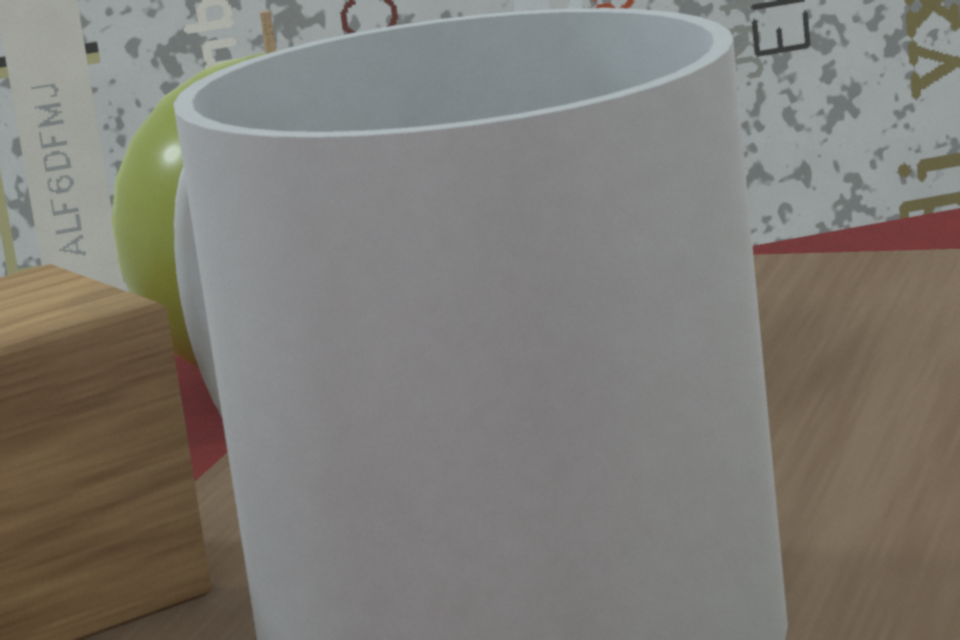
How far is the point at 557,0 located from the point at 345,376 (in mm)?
535

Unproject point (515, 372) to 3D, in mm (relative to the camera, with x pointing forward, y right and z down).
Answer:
(394, 5, 8)

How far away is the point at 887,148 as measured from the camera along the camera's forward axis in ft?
3.155

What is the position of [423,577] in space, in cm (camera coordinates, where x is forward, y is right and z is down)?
(40.5, -0.9, 4.0)

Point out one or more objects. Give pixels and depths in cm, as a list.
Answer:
- mug (486, 330): 39.2 cm

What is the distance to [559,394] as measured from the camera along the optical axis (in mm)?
396

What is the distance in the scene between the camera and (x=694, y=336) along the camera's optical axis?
0.407m

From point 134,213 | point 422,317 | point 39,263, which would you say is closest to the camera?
point 422,317

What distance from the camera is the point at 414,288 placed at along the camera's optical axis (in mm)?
391

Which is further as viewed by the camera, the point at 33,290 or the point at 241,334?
the point at 33,290

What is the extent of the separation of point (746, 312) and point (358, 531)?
72 millimetres

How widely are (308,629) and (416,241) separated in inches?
2.82

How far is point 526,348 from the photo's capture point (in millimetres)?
393

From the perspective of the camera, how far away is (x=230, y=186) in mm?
403

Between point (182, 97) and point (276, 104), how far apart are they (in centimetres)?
3.0

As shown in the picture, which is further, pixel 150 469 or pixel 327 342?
pixel 150 469

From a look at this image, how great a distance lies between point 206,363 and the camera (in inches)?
19.43

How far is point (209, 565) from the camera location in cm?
50.9
